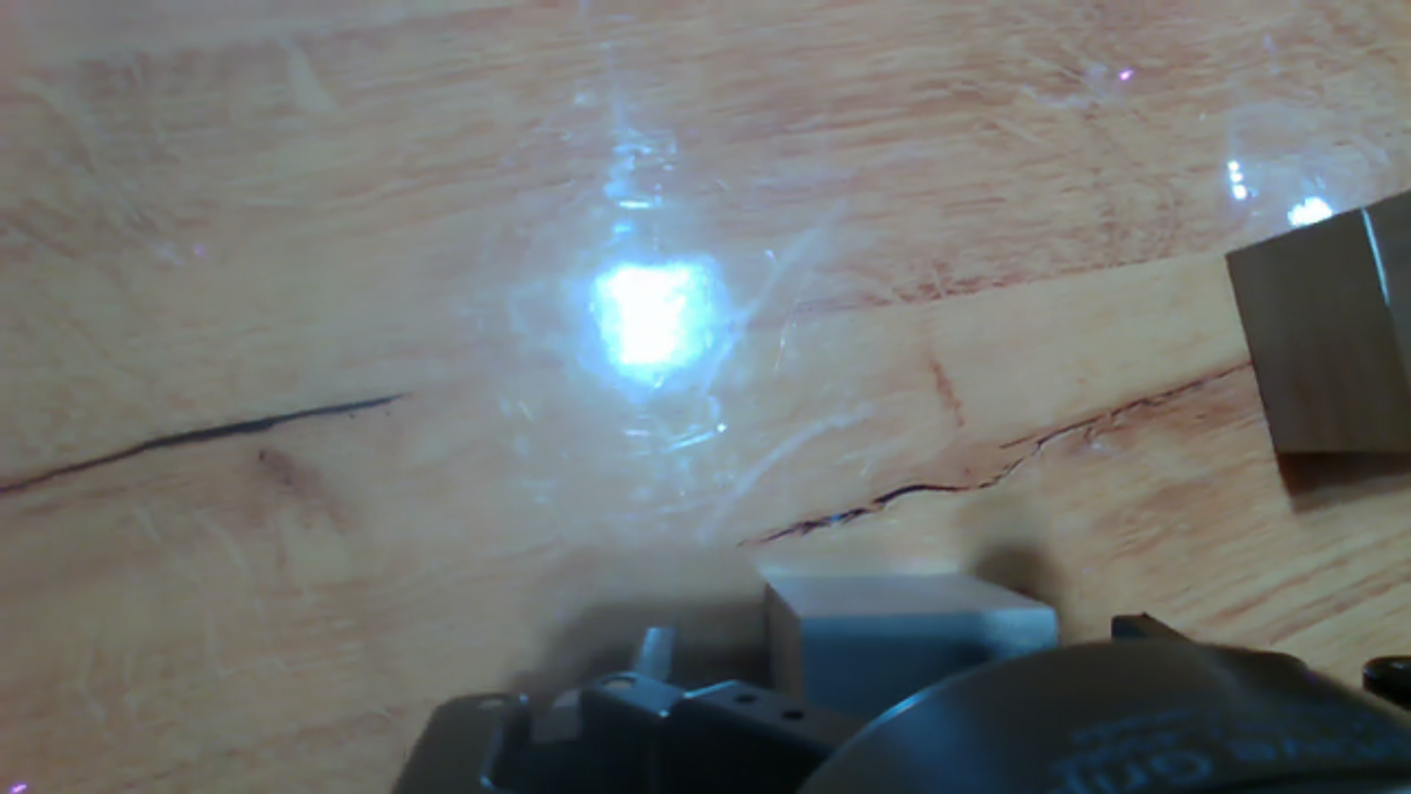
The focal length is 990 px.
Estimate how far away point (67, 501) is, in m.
0.262
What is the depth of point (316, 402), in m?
0.269
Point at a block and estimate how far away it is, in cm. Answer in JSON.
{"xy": [1319, 279], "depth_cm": 25.7}
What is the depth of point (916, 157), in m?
0.287
